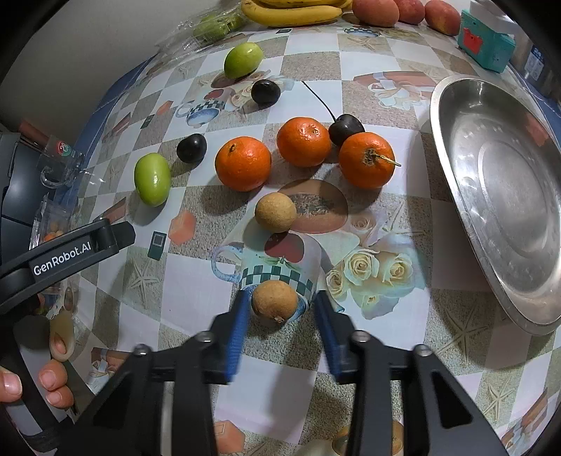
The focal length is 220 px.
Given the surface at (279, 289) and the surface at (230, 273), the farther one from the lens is the surface at (230, 273).
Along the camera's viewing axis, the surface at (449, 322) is 10.3 cm out.
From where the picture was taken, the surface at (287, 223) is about 13.1 cm away.
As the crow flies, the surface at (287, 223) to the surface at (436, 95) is 15.4 cm.
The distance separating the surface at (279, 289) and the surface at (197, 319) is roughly 7.6 cm.
